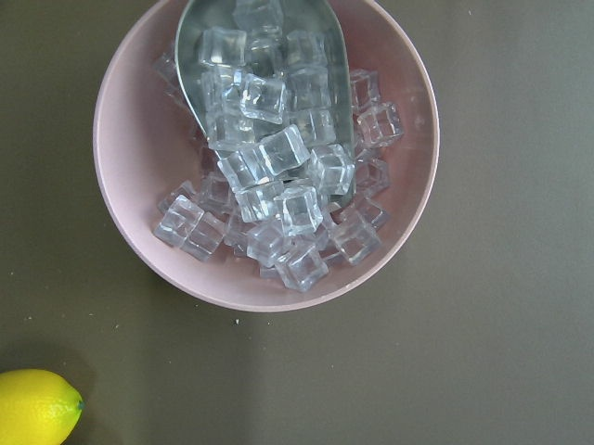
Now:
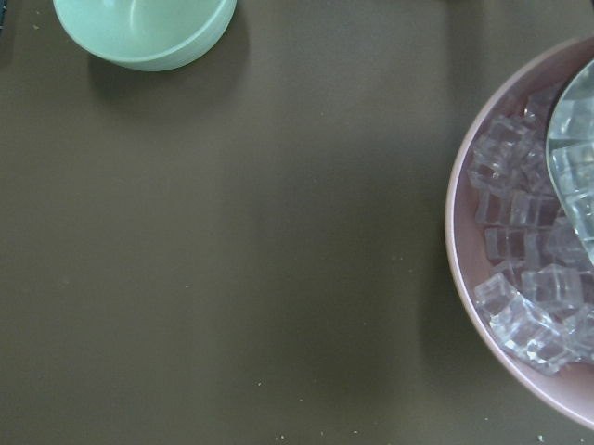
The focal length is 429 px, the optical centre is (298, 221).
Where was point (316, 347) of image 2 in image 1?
[63, 244]
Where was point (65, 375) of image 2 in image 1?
out of view
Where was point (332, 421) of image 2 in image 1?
[73, 306]
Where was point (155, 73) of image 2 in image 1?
out of view
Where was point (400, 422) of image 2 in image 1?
[129, 307]
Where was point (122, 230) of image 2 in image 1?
out of view
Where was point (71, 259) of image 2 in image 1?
out of view
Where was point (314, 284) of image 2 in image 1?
[63, 189]
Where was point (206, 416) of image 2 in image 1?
out of view
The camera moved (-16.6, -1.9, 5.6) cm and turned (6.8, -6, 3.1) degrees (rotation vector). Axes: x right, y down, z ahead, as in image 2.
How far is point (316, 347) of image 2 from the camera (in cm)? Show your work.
Same point in image 1: (63, 244)
Lens distortion: small
Corrected for the turn = (63, 244) rotated by (-6.8, 6, -3.1) degrees = (118, 304)
Parallax in x = 118 - 316 = -198 px
Pixels from centre = 118 - 298 = -180 px
Depth = (focal length * move right - pixels from centre * move ahead) / parallax = (429 * (-16.6) - (-180) * 5.6) / (-198) = (-7121.4 - (-1008)) / (-198) = -6113.4 / (-198) = 30.9 cm
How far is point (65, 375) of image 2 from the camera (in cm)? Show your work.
Same point in image 1: out of view, so can't triangulate
Depth by eye ~ 33.1 cm
